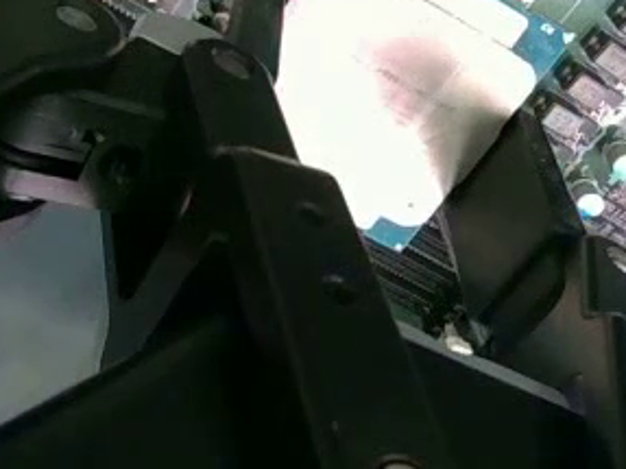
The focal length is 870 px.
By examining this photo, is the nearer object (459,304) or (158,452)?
(158,452)

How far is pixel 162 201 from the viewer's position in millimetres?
111

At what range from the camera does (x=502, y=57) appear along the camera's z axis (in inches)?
5.65

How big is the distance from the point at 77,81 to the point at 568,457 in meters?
0.068

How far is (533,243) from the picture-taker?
0.435 ft

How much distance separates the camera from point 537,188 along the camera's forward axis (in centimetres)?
13.8

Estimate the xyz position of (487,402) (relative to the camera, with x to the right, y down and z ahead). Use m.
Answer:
(0.018, 0.017, 0.091)

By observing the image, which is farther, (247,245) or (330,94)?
(330,94)

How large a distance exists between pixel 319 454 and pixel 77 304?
15.4cm

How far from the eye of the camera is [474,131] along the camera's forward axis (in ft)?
0.500

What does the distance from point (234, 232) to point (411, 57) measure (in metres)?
0.069

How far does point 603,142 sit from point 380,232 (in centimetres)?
9.9

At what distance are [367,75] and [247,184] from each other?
6.4cm

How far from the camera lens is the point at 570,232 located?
12.9cm

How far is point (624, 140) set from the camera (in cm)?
23.3

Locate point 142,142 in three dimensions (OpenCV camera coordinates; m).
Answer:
(-0.021, -0.012, 0.109)

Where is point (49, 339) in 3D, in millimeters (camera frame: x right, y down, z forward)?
(-59, 23, 197)

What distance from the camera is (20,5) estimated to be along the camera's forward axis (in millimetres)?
101

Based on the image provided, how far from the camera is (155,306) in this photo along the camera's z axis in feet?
0.324

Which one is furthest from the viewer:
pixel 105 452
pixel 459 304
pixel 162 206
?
pixel 459 304

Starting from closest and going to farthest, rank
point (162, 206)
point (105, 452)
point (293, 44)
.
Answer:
point (105, 452)
point (162, 206)
point (293, 44)

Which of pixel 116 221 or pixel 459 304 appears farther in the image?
pixel 459 304
